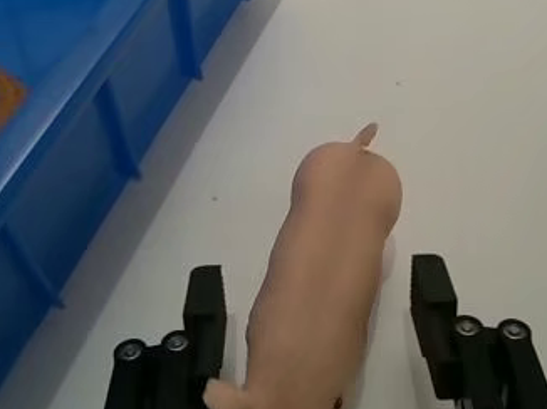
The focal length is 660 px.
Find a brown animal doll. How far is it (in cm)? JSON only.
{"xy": [307, 332], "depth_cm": 15.4}
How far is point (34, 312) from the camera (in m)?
0.192
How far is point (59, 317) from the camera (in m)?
0.203
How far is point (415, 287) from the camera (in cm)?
17.2
